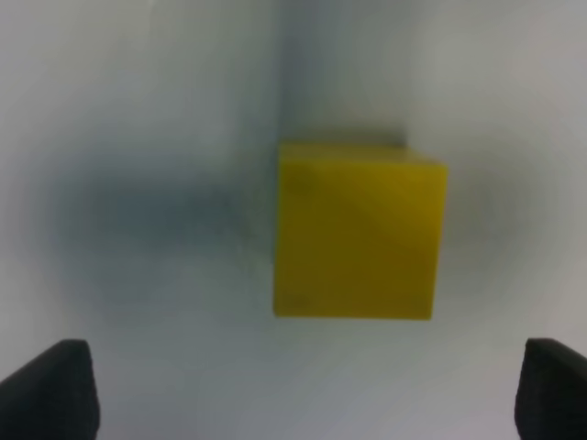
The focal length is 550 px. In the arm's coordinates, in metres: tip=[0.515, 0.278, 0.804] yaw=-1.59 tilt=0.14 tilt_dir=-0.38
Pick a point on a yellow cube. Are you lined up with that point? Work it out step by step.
Yellow cube: pixel (359, 240)
Going straight down, the gripper lands at: (309, 329)
Error right in the picture ≈ 0.013 m
Error up in the picture ≈ 0.023 m
Picture right, in the arm's axes = (cos(yaw), sin(yaw)) = (cos(-1.59), sin(-1.59)) = (-0.019, -1.000)
Picture up, in the arm's axes = (-sin(yaw), cos(yaw)) = (1.000, -0.019)
Move = error right × picture right + error up × picture up = 0.013 × (-0.019, -1.000) + 0.023 × (1.000, -0.019) = (0.023, -0.013) m
New position = tip + move = (0.515, 0.278) + (0.023, -0.013) = (0.538, 0.265) m
Distance to move = √(0.023² + (-0.013)²) = 0.026 m
Lined up (within 0.02 m)? 0.026 ≥ 0.02, so no
